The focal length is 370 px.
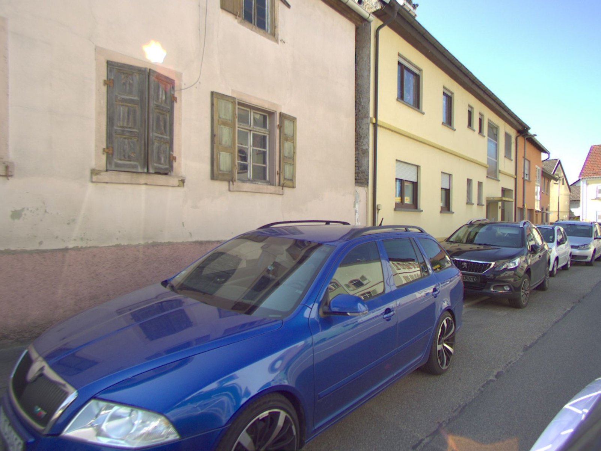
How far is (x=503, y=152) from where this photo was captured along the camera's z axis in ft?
64.8

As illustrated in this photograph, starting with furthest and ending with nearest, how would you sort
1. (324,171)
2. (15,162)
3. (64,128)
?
(324,171) → (64,128) → (15,162)

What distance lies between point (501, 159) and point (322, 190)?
1501cm

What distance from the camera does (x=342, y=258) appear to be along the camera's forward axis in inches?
178

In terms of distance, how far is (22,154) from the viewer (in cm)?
400

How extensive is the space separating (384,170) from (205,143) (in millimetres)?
5735

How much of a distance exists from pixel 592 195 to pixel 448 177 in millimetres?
47825

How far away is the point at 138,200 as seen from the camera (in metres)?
5.06

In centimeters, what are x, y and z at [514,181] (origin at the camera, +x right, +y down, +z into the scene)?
(1190, -238, 2161)

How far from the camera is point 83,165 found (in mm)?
4503

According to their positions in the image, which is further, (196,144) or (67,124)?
(196,144)

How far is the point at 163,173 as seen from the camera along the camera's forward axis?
17.8 ft

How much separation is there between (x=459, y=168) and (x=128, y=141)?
13.0 meters

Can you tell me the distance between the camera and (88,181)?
4.55 metres

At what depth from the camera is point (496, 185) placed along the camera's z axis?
61.8 ft

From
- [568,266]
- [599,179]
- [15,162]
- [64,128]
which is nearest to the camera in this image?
[15,162]

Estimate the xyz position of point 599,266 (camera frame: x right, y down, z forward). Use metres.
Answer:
(10.52, 1.39, 13.87)

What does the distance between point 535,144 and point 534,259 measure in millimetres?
22739

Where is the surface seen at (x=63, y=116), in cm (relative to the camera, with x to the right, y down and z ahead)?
(-286, -127, 432)

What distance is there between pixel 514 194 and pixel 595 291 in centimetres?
1470

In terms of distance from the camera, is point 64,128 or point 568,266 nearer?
point 64,128

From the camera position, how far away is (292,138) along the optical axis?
7.40m

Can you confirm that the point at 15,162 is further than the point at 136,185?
No
